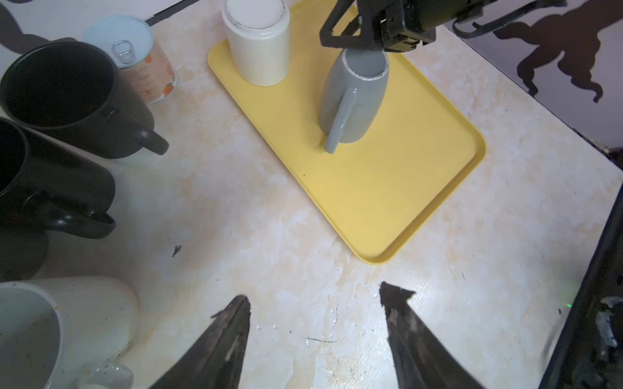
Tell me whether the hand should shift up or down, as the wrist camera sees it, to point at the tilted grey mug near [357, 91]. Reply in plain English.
In the gripper's camera frame, the direction toward the tilted grey mug near [357, 91] is up.
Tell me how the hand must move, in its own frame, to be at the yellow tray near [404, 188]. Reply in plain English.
The hand-frame displacement from the fingertips to the yellow tray near [404, 188] is 13.0 cm right, 5.5 cm down and 21.1 cm forward.
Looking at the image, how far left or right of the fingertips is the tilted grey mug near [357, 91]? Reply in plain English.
The left/right gap between the gripper fingers and the tilted grey mug near [357, 91] measures 4.9 cm right.
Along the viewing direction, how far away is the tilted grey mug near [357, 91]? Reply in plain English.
Seen from the camera, the tilted grey mug near [357, 91] lies at a depth of 23.9 cm.
